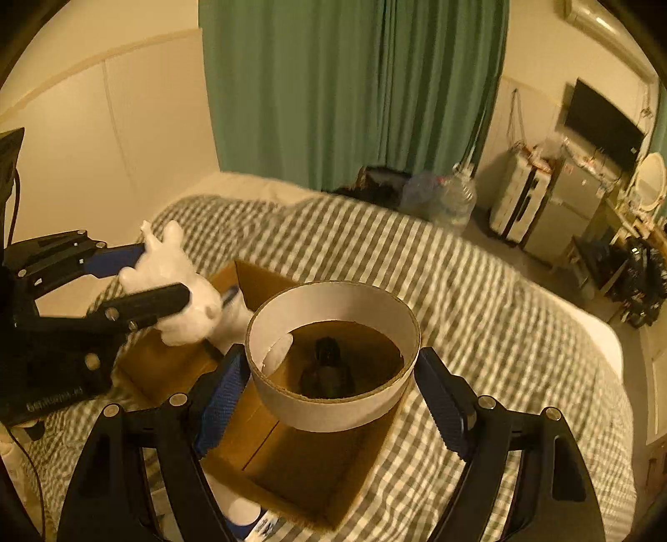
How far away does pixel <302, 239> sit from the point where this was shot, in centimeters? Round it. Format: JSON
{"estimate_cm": 37}

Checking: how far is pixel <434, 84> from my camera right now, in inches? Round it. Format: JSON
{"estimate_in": 56}

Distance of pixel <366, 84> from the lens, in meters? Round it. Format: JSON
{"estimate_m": 1.48}

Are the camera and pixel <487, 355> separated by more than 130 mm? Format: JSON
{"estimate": true}

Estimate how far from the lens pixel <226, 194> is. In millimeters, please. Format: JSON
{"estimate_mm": 717}

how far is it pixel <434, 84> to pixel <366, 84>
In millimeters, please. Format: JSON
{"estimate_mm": 527}

